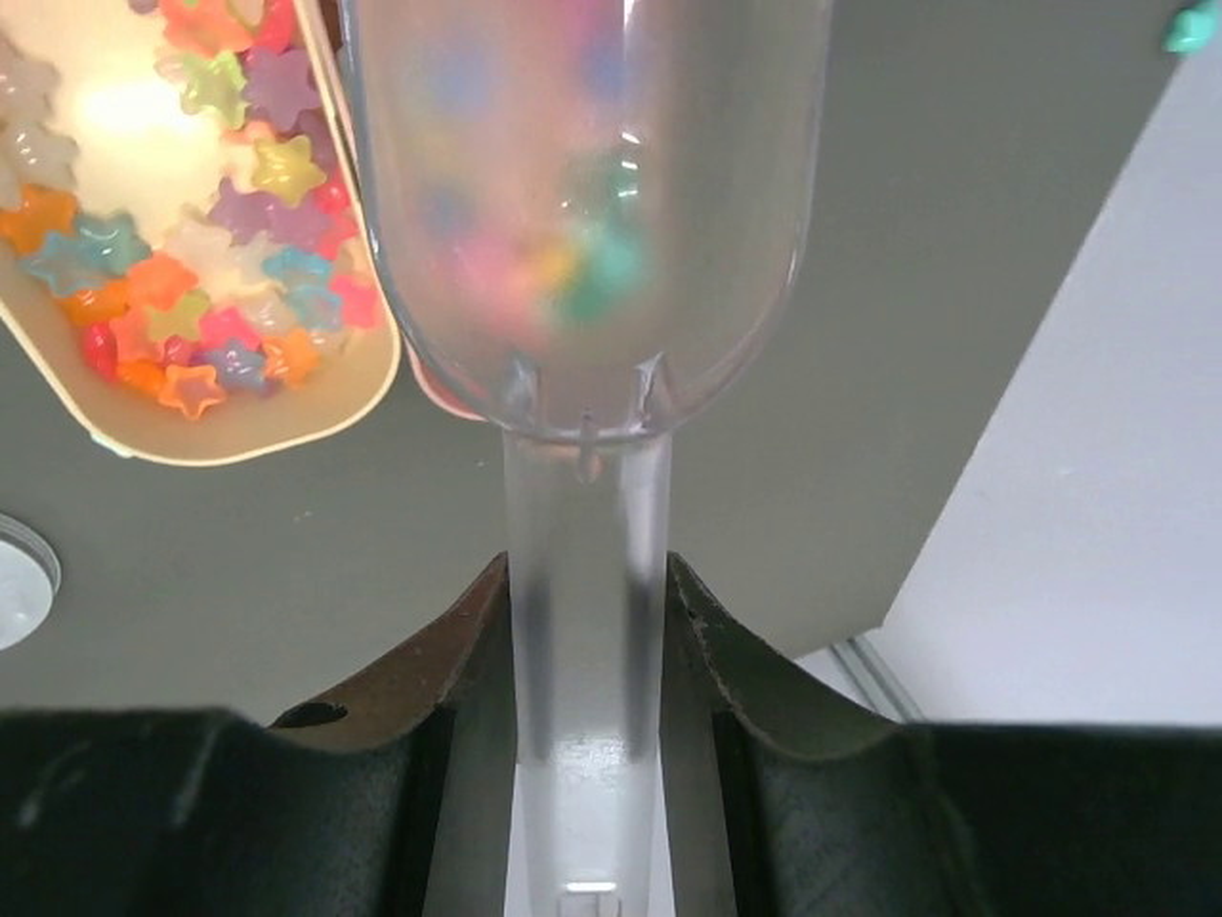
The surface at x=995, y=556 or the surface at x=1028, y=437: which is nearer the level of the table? surface at x=1028, y=437
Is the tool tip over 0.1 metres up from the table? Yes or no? Yes.
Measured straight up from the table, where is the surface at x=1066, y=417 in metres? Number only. 0.045
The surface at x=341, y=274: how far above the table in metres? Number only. 0.015
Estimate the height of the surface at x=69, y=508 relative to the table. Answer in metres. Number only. 0.000
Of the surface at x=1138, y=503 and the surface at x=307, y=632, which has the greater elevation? surface at x=1138, y=503
